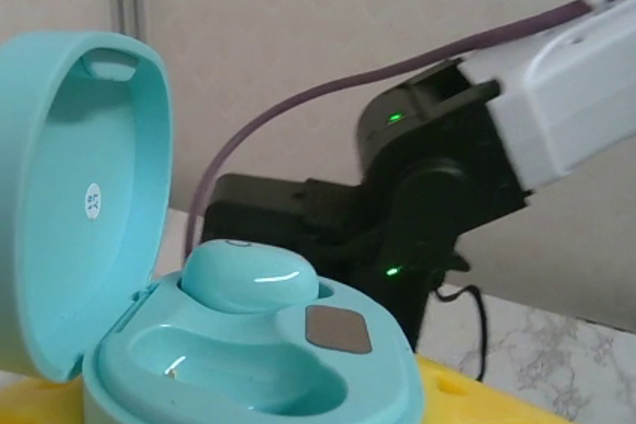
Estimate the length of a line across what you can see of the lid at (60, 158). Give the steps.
Real span ≈ 3.6 cm
Edges: (24, 374), (81, 33)
Apparent span = √((81 − 24)² + (374 − 33)²) = 346 px
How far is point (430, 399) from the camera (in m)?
0.073
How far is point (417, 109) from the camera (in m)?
0.263
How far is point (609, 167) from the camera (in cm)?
63.0
